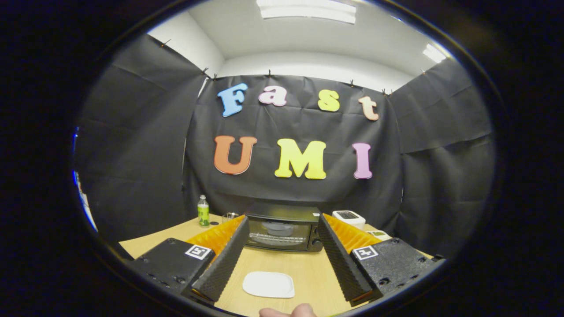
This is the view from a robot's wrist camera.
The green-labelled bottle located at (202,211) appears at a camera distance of 0.600 metres.
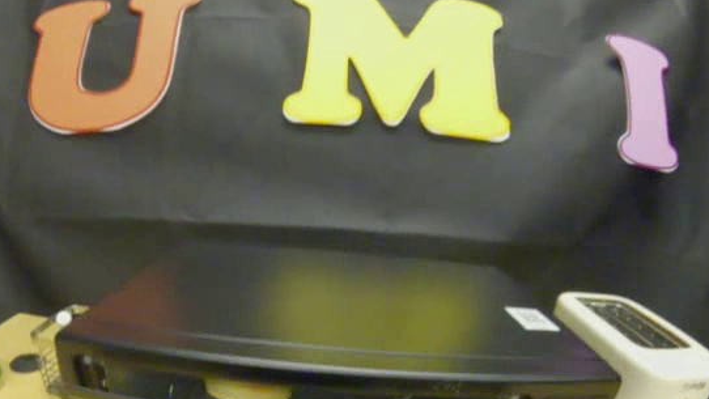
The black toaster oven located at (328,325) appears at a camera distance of 0.229 metres.
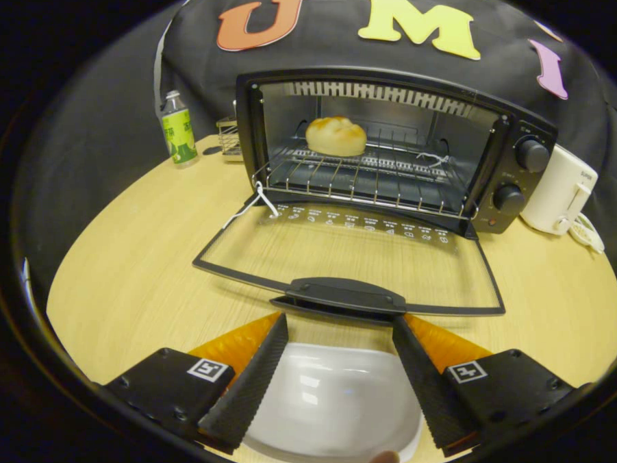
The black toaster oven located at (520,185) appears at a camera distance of 0.156 metres.
